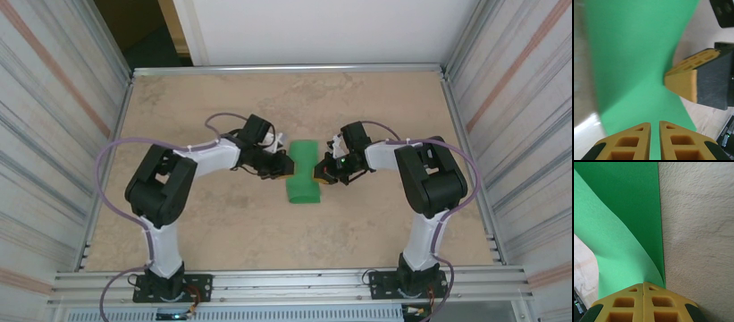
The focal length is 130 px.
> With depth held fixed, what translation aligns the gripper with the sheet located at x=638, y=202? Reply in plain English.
Needs 0.3 centimetres left and 6.1 centimetres up to point at the sheet located at x=638, y=202.
